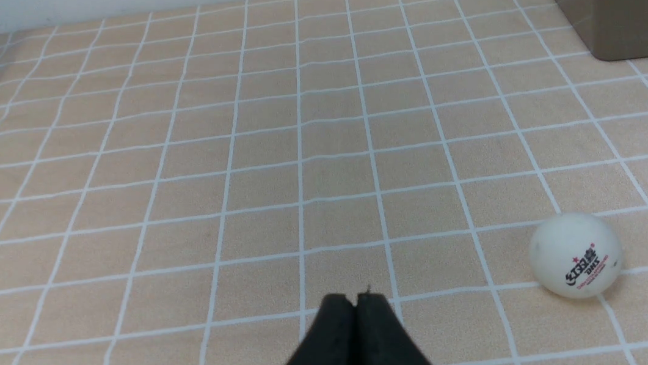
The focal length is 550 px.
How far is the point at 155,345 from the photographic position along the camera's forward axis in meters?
0.274

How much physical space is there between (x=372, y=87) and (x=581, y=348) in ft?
0.779

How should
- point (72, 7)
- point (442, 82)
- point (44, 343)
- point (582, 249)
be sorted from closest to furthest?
point (582, 249)
point (44, 343)
point (442, 82)
point (72, 7)

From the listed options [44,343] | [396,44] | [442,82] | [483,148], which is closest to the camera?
[44,343]

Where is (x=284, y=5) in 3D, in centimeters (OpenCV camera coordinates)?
(-3.7, -16.7, 52.9)

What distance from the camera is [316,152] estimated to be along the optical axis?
36.5 centimetres

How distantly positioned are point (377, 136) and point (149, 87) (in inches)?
7.88

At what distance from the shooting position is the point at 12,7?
0.566 meters

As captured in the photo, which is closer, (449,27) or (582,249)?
(582,249)

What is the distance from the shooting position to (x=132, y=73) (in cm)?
47.2

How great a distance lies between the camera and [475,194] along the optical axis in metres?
0.318

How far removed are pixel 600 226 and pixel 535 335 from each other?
57mm

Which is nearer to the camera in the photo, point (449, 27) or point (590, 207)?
point (590, 207)

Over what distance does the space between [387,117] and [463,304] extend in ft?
0.520

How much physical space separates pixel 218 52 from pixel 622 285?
0.360 meters

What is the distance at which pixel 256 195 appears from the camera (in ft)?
1.123

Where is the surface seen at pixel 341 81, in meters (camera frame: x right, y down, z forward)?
(0.014, -0.077, 0.422)

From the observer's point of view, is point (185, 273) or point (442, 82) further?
point (442, 82)

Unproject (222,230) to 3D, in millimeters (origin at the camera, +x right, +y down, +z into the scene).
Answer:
(-59, 28, 325)

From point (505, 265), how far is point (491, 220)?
0.103ft

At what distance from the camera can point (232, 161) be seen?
0.370 m

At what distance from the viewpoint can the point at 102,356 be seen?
0.273 meters

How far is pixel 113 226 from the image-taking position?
13.40 inches
